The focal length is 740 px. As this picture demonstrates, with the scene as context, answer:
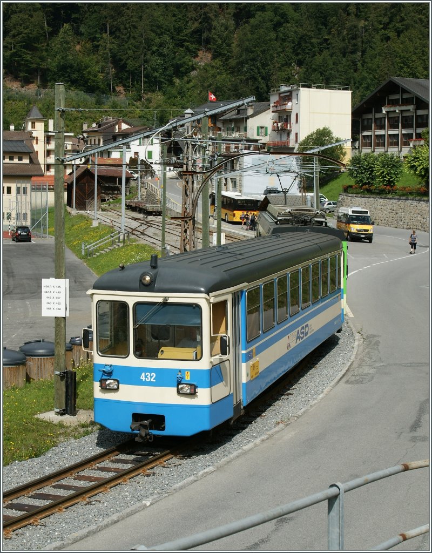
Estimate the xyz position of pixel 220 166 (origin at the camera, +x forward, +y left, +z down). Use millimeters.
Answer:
(17688, -109, -2615)

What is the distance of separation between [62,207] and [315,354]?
8.93m

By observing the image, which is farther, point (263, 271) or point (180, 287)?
point (263, 271)

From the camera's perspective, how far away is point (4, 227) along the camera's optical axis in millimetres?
69125

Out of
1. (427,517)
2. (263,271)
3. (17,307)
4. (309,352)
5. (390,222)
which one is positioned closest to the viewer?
(427,517)

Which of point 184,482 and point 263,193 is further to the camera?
point 263,193

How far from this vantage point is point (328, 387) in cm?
1611

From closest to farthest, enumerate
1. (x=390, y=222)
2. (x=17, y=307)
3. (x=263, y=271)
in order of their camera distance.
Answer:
1. (x=263, y=271)
2. (x=17, y=307)
3. (x=390, y=222)

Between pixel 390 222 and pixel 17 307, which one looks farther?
pixel 390 222

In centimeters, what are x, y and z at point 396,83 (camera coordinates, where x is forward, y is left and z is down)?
(7412, -1802, -1926)

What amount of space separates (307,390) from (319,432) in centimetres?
302

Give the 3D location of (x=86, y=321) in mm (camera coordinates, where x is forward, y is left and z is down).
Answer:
(28453, 4952, 1726)

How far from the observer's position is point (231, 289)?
1162 centimetres

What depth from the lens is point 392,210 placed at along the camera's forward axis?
60.9 metres

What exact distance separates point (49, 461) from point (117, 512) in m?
2.49

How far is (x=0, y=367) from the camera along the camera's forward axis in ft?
39.3

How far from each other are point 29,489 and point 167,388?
2.39 meters

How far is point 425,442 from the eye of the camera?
1242cm

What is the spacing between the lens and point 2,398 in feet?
49.8

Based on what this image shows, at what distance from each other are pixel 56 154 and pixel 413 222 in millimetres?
48512

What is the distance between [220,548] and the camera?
26.0ft

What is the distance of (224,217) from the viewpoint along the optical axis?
6322 cm

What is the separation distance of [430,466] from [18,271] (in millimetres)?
40148
